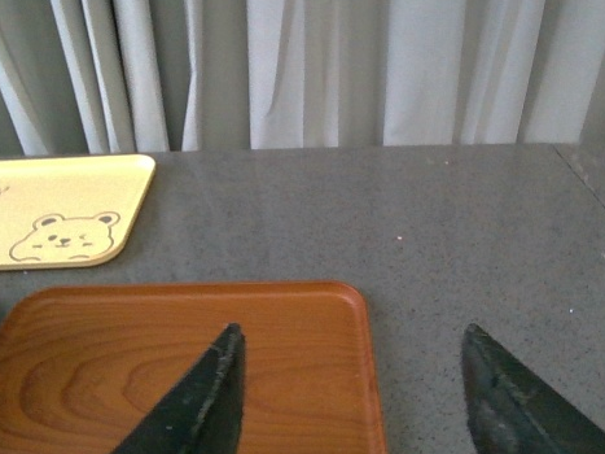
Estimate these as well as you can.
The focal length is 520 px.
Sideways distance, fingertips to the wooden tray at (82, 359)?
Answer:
19.0 cm to the left
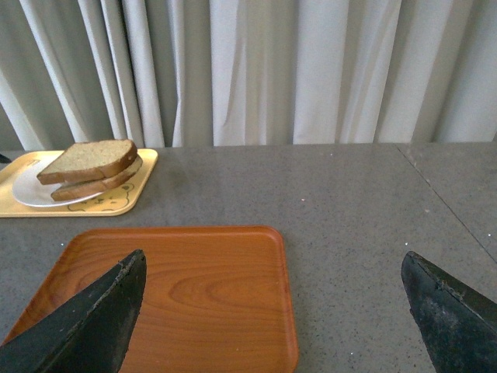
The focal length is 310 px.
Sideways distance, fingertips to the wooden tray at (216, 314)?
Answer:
4.6 cm to the left
